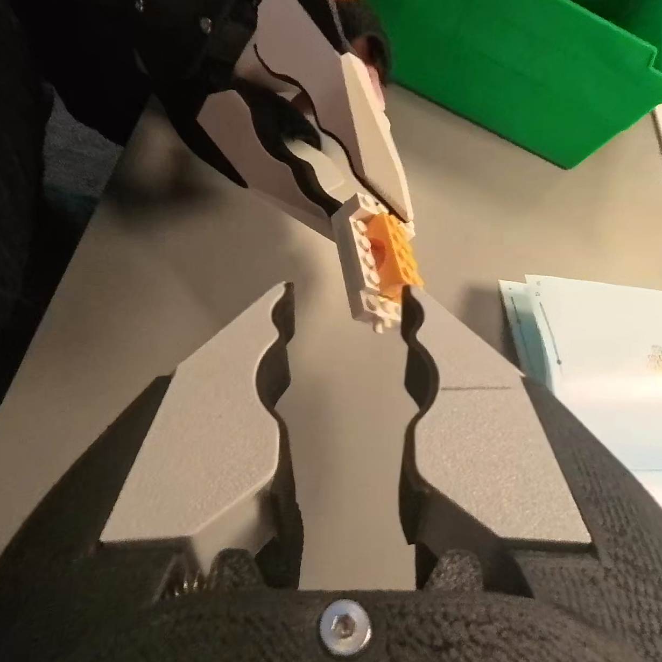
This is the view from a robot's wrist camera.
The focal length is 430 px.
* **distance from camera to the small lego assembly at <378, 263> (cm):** 16.0
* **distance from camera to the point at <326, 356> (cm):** 24.5
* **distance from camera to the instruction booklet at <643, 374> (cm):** 24.0
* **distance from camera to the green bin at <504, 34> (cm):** 26.6
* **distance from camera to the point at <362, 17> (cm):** 17.5
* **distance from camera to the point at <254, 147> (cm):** 18.8
